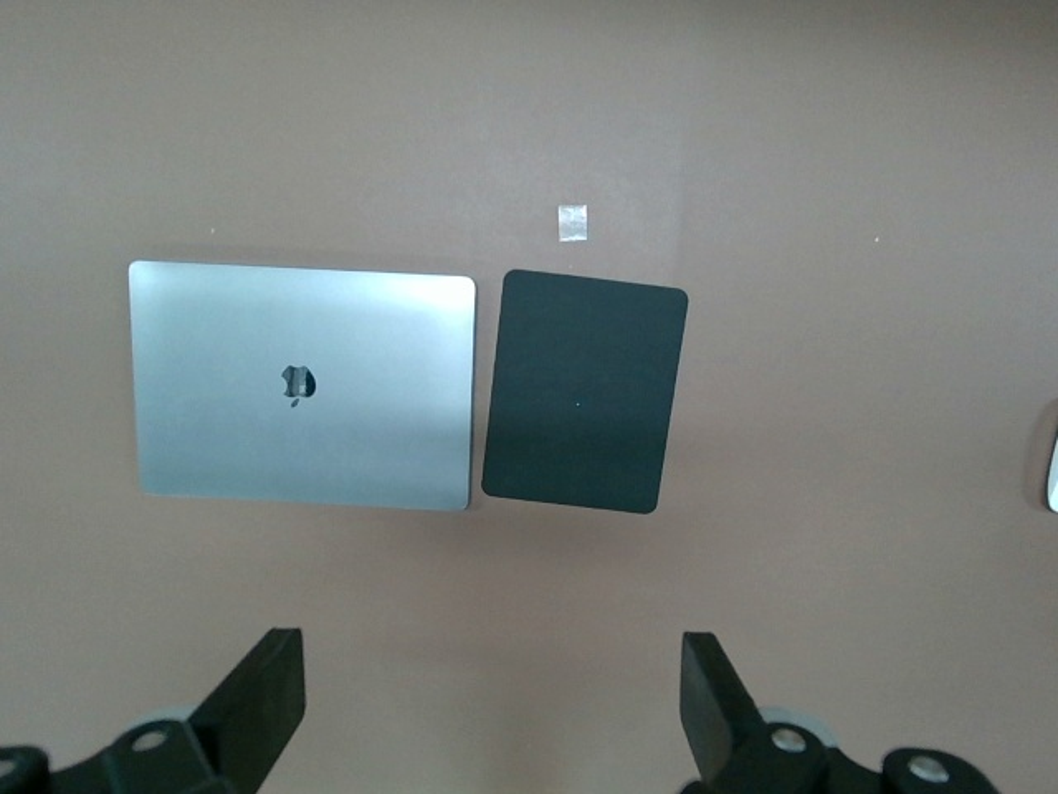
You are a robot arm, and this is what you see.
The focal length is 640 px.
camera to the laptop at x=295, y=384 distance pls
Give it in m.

0.565 meters

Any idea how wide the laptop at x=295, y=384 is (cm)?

21.0 centimeters

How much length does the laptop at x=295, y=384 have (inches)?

11.9 inches

